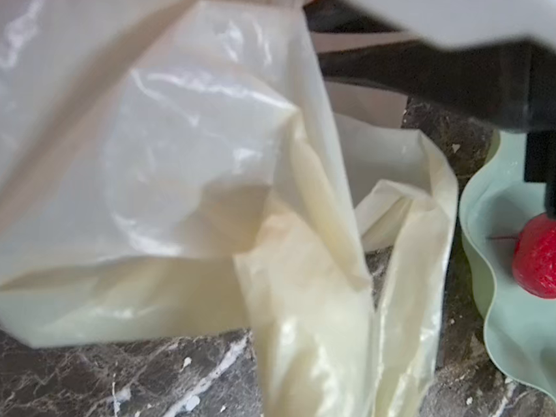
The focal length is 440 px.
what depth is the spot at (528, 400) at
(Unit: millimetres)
309 millimetres
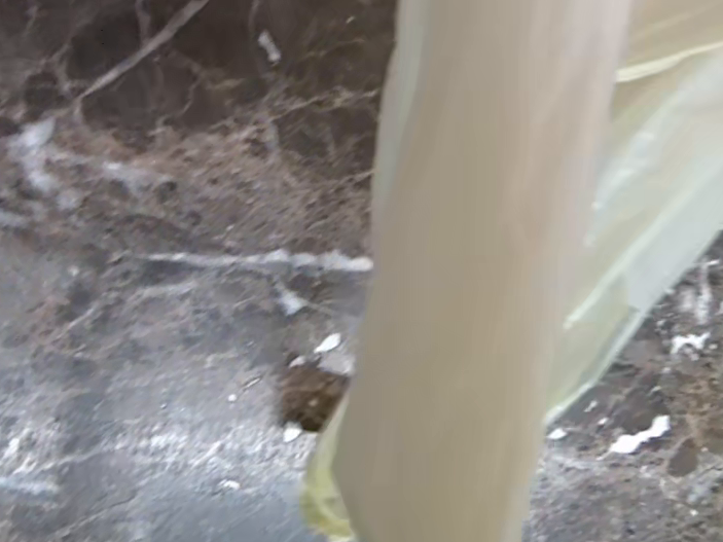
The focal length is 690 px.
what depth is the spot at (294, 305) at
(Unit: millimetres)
239 millimetres
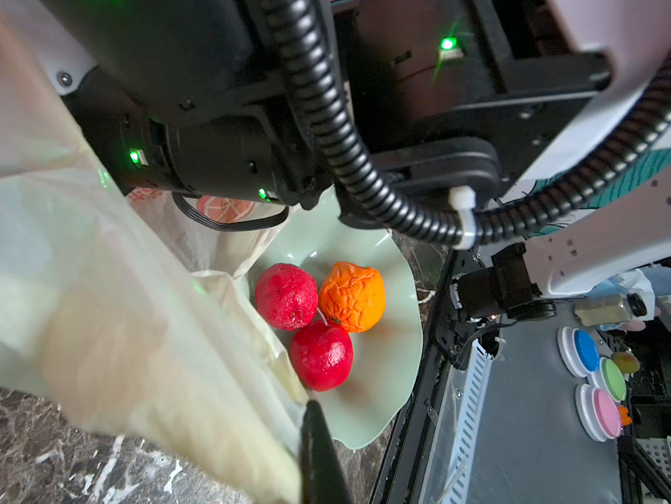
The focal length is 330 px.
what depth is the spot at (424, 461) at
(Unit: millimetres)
394 millimetres
